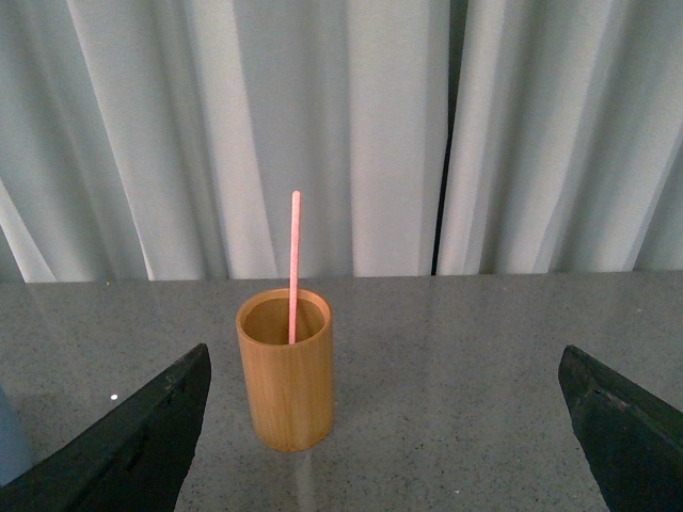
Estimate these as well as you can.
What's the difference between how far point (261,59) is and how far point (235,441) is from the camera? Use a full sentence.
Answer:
Along the depth axis, point (261,59) lies beyond point (235,441) by 8.2cm.
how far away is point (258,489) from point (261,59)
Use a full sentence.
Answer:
Taking depth into account, point (261,59) and point (258,489) are 44.9cm apart.
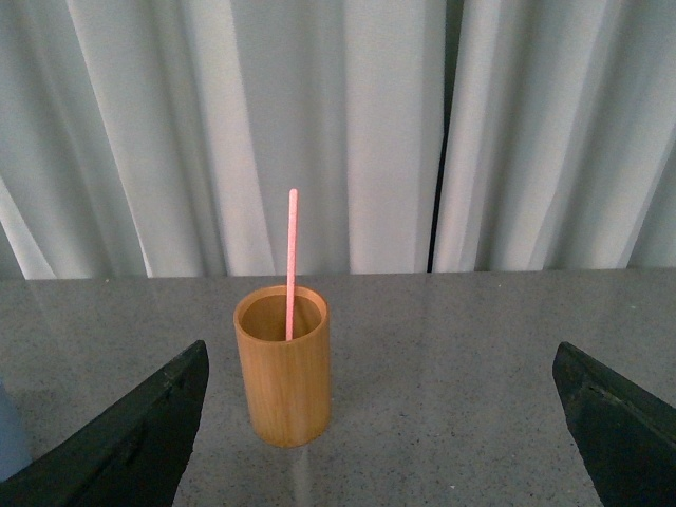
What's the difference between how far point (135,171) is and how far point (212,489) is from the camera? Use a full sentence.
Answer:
Along the depth axis, point (135,171) lies beyond point (212,489) by 20.1cm.
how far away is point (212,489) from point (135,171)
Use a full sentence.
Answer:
Taking depth into account, point (135,171) and point (212,489) are 40.9cm apart.
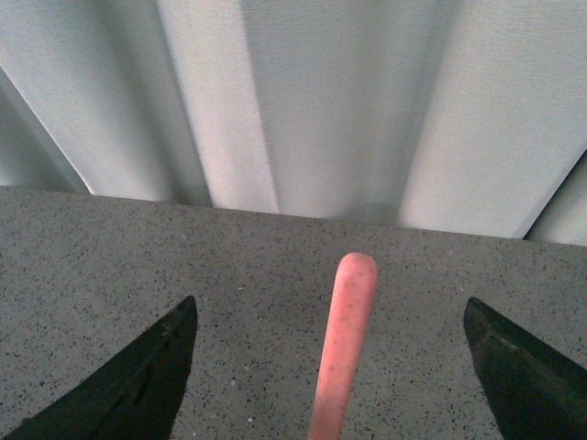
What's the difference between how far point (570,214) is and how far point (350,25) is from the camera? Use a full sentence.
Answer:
Along the depth axis, point (570,214) lies beyond point (350,25) by 9.4cm.
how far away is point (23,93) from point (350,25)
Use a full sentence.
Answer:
Taking depth into account, point (350,25) and point (23,93) are 24.8cm apart.
